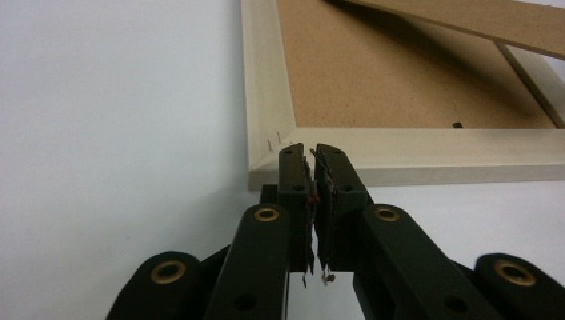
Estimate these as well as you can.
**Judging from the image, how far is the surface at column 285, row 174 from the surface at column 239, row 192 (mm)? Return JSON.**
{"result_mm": 52}

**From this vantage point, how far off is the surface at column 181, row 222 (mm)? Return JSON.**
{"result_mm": 124}

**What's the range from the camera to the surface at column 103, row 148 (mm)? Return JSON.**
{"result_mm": 137}

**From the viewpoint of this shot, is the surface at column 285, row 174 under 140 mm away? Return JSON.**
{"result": true}

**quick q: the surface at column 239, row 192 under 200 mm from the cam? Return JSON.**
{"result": true}

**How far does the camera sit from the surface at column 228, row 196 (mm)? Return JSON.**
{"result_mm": 134}

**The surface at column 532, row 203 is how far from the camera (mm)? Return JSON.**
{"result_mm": 153}

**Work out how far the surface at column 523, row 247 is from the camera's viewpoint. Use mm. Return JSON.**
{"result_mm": 139}

